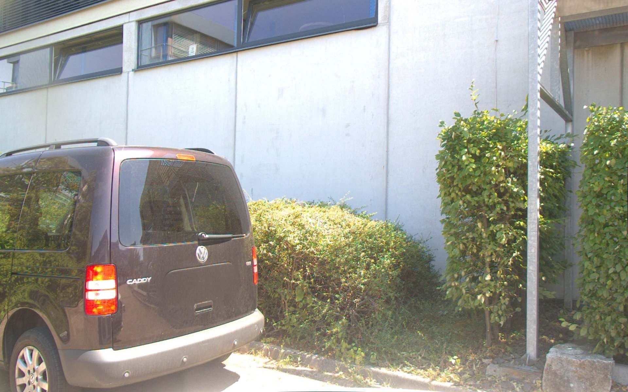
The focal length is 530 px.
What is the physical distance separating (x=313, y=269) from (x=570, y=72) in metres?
3.43

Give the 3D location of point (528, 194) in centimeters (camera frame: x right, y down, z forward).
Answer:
(183, 1, 463)

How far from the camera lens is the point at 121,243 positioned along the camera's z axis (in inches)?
130

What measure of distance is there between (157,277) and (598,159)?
10.8 ft

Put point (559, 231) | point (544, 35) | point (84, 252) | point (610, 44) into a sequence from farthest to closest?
1. point (610, 44)
2. point (559, 231)
3. point (544, 35)
4. point (84, 252)

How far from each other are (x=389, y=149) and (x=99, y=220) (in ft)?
15.6

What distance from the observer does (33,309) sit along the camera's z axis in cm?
380

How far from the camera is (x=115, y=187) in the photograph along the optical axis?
3.40 m

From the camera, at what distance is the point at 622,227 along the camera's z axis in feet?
12.7

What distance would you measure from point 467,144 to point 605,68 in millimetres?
2664

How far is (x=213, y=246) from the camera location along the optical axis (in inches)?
150

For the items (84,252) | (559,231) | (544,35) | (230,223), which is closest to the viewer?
(84,252)

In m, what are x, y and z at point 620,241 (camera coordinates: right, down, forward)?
(2.16, 0.33, 3.79)

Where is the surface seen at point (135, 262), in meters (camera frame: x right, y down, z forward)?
(-1.16, 0.42, 3.35)

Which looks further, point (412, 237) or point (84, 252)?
point (412, 237)

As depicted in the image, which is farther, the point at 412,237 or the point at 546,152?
the point at 412,237

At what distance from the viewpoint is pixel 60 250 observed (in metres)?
3.36

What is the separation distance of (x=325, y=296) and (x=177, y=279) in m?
2.00

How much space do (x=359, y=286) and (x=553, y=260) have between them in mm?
2019

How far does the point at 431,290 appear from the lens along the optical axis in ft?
19.7

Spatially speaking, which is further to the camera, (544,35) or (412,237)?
(412,237)

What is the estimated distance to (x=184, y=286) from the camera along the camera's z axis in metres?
3.70

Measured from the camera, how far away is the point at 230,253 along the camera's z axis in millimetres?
3875
